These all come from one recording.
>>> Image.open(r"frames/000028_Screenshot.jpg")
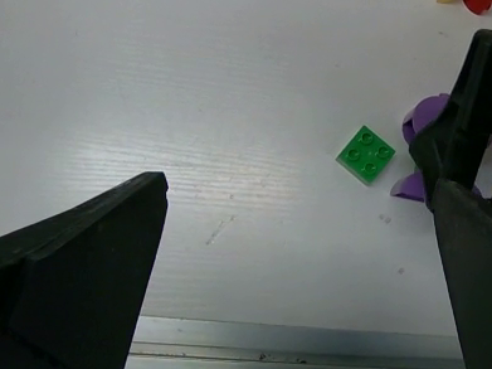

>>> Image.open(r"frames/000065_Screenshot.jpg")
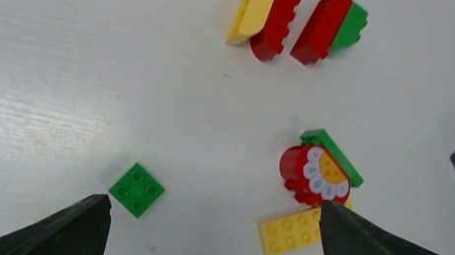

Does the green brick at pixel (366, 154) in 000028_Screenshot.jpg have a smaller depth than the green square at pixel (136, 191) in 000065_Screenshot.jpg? no
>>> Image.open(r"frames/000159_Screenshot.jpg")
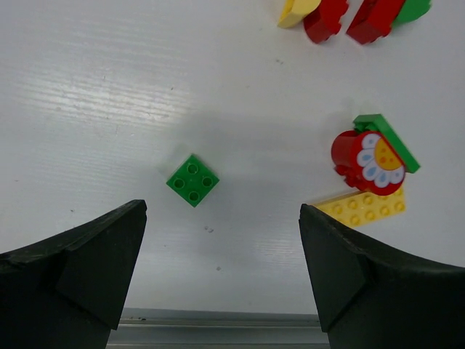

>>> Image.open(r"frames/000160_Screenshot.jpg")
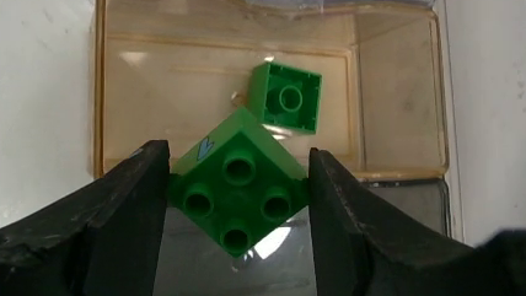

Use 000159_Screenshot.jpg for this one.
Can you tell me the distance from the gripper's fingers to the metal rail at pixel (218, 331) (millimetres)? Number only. 195
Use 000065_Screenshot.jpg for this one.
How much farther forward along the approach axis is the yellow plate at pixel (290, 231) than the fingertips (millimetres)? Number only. 94
